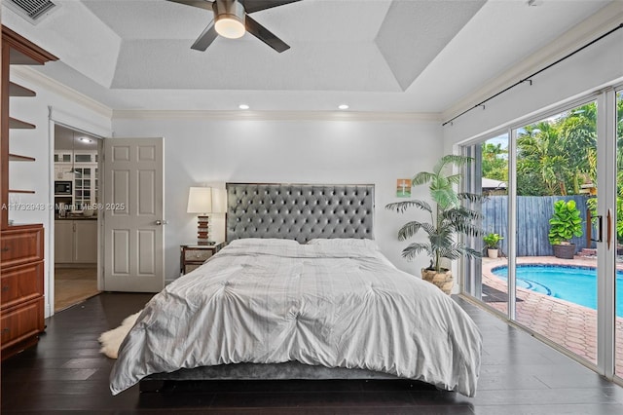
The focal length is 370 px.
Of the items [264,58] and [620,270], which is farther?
[264,58]

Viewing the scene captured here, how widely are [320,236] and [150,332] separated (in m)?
2.78

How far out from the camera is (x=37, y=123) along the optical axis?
3773 millimetres

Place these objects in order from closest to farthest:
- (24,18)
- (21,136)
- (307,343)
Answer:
(307,343)
(24,18)
(21,136)

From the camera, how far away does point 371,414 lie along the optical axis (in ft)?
7.43

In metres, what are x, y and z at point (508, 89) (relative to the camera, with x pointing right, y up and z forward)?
(1.94, 1.17, 3.62)

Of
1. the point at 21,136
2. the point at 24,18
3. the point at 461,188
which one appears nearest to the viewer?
the point at 24,18

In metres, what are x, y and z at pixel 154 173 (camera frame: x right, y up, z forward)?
(-2.08, 0.44, 4.84)

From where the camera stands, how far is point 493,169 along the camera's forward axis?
4.27 m

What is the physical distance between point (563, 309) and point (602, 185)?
1.21m

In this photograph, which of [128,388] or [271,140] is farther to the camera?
[271,140]

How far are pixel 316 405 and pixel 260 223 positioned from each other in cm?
283

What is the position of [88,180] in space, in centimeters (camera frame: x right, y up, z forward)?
(-443, 53, 727)

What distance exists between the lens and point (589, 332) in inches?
119

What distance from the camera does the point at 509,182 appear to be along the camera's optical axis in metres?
3.89

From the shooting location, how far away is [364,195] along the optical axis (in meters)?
4.92

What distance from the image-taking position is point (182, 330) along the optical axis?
7.90ft

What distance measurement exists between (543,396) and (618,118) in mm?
2068

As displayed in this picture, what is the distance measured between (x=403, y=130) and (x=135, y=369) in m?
4.19

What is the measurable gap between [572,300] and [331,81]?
3.13m

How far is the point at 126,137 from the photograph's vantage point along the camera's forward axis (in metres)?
4.95

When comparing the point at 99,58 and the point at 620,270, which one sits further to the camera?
the point at 99,58

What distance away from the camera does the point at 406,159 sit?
16.7ft
